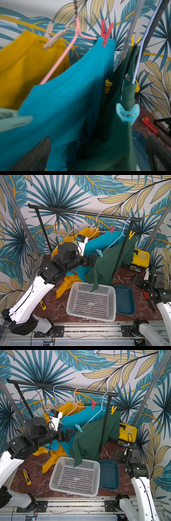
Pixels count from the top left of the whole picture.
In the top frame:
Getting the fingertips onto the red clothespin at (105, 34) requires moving 0.020m right, 0.085m up and 0.205m forward.
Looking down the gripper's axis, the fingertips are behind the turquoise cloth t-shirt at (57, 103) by 0.081m.
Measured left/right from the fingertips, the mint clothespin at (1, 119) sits 0.110m left.
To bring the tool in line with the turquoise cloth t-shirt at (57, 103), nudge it left.
